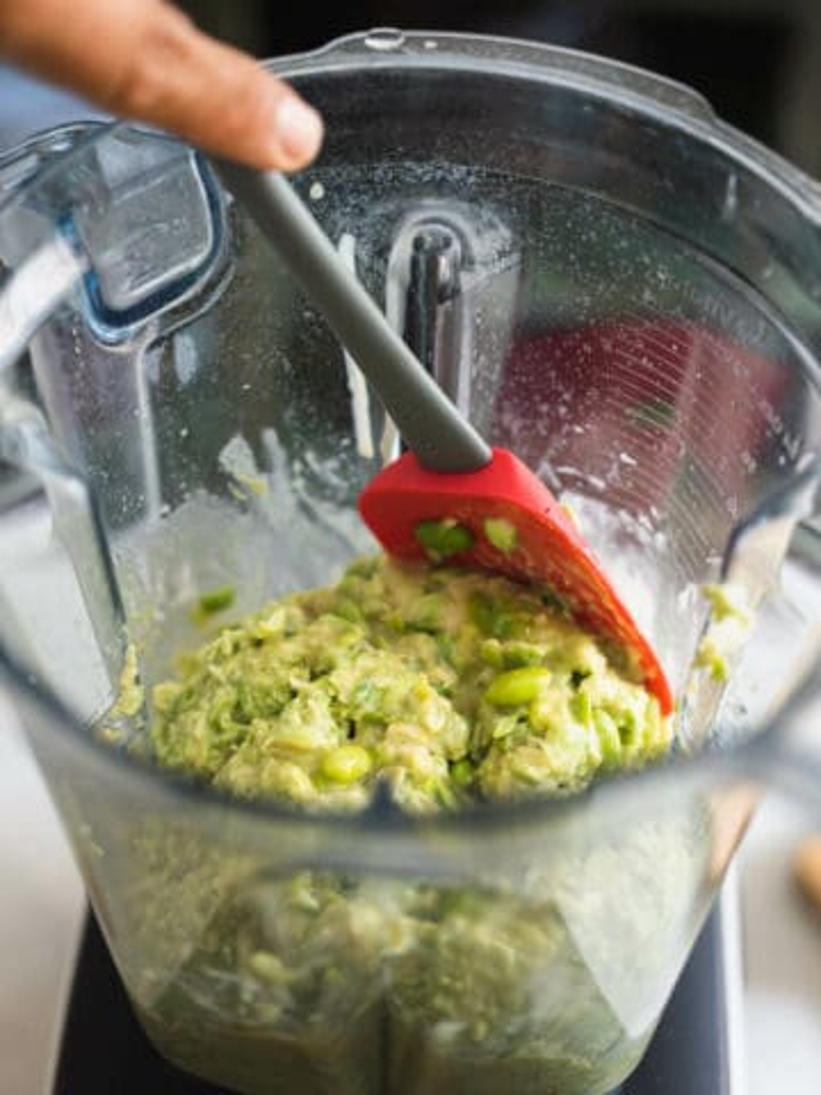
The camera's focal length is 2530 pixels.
Judging by eye, the spatula at (445, 450) is sixty-one centimetres from the camera.
The spot at (454, 473) and the spot at (466, 345) are six centimetres apart.
As the crow flies, the spot at (318, 838) to the spatula at (445, 450) is fifteen centimetres.
Seen from the camera, the spot at (39, 870) lies at a depth of sixty-seven centimetres.
Between the spot at (318, 838) and the spot at (454, 473), the object deeper in the scene is the spot at (454, 473).
Seen from the camera, the spot at (466, 345) lies at a depth of sixty-seven centimetres.
